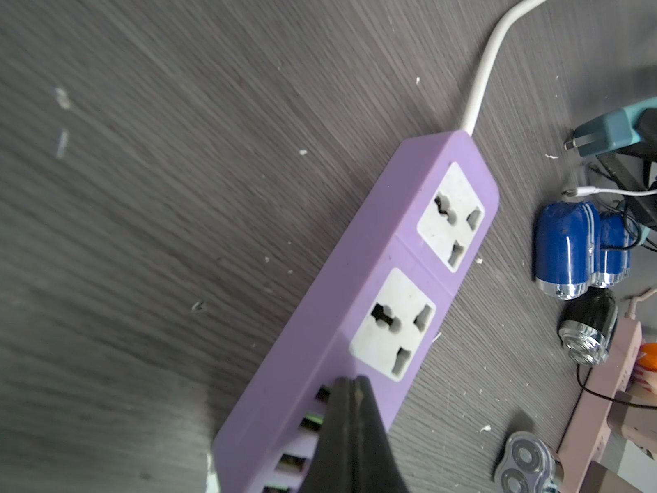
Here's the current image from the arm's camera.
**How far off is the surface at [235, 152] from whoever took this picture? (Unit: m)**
About 0.096m.

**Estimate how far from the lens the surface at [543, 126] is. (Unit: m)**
I'd say 0.199m.

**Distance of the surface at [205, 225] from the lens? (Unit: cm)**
It's roughly 9.5cm from the lens.

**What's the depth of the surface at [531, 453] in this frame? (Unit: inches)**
I'd estimate 8.5in.

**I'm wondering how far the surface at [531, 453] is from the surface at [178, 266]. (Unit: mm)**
288mm

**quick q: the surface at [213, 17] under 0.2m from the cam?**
Yes

